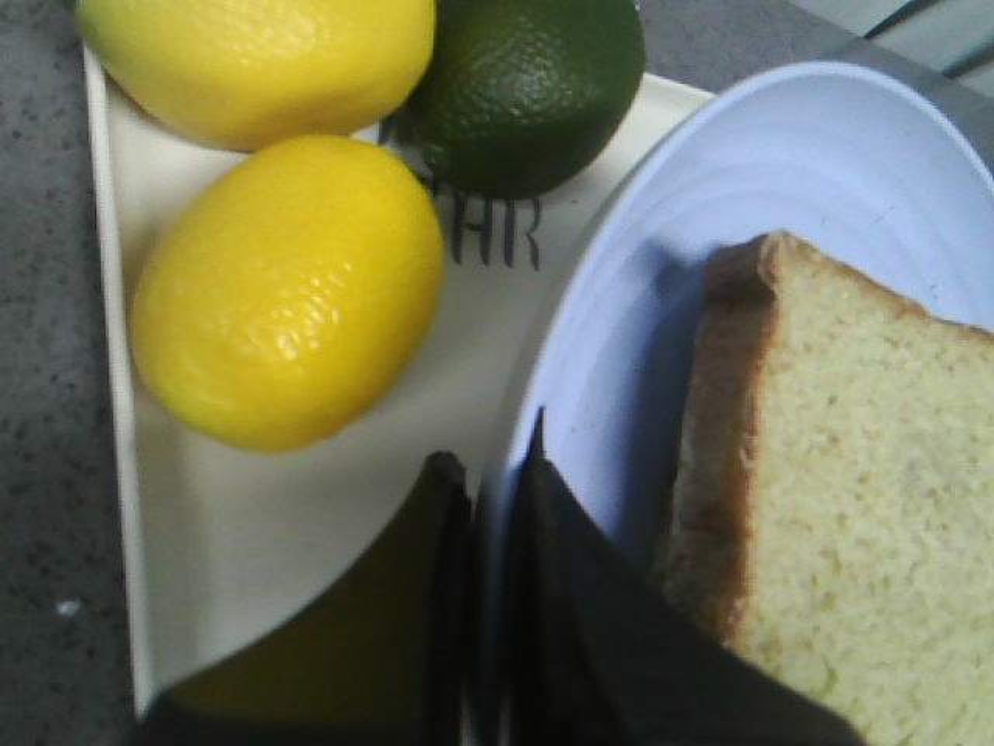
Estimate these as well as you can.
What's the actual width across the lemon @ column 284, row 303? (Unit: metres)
0.070
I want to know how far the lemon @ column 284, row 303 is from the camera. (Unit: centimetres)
14.5
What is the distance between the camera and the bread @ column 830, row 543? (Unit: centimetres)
14.0
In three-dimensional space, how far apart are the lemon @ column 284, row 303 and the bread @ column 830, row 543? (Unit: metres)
0.110
